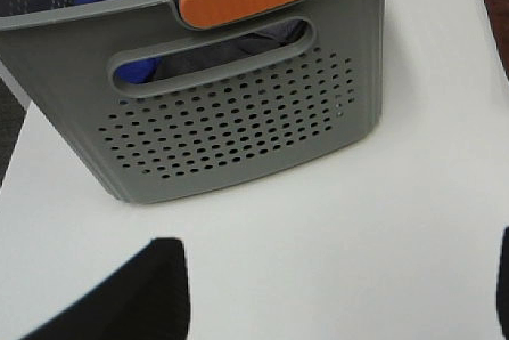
The forward distance from the fingertips along the tool axis to the grey perforated basket @ [238, 94] is 24.3 cm.
To reach the grey perforated basket @ [238, 94], the hand has to go left.
